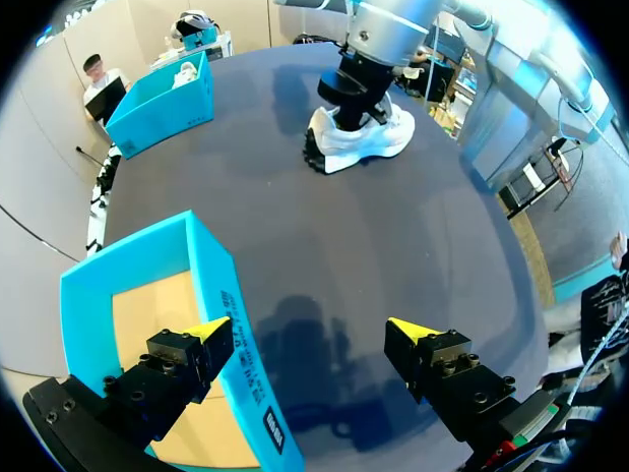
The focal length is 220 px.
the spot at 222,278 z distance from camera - 241 millimetres.
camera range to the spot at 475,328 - 290 millimetres.
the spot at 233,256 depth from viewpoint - 330 millimetres.
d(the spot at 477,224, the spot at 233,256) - 502 millimetres.
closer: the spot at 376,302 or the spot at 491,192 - The spot at 376,302.
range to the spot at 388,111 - 367 millimetres.
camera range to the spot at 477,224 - 381 millimetres.
